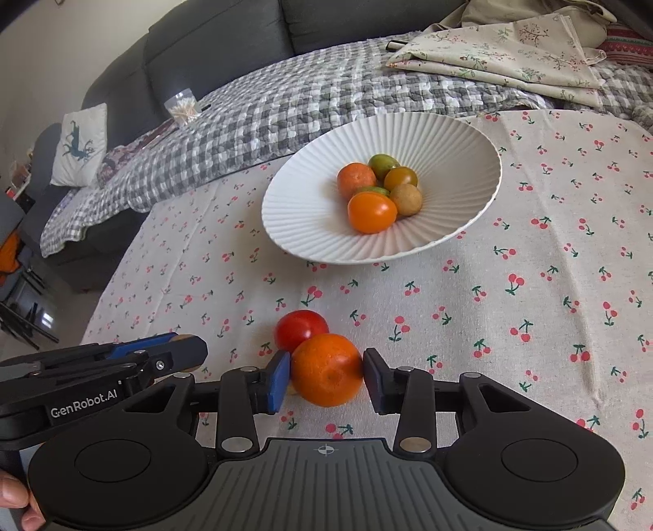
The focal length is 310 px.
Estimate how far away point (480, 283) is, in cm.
19.3
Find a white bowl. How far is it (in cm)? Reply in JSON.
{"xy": [449, 135], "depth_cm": 25.3}
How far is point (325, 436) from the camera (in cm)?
17.2
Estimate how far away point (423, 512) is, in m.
0.038
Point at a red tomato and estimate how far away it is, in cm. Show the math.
Location: (300, 329)
Edges: (274, 341), (321, 316)
Span in the image = √((321 − 274)² + (341 − 316)²) = 53 px
Actual span ≈ 3.6 cm
Depth = focal length × actual span / span in the image = 310 × 3.6 / 53 = 21.1 cm
